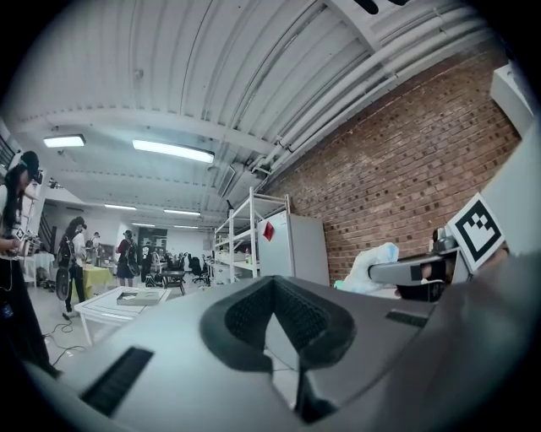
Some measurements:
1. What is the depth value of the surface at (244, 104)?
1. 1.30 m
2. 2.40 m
1.
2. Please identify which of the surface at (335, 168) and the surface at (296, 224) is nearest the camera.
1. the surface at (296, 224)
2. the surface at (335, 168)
1.
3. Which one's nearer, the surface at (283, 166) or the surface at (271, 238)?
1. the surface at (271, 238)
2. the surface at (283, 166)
1.
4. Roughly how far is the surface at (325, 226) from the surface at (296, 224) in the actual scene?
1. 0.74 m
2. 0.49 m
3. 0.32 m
2.
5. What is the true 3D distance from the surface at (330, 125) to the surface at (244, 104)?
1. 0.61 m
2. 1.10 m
2.
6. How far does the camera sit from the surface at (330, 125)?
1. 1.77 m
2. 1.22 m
2.
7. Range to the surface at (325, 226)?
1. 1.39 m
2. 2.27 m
1.
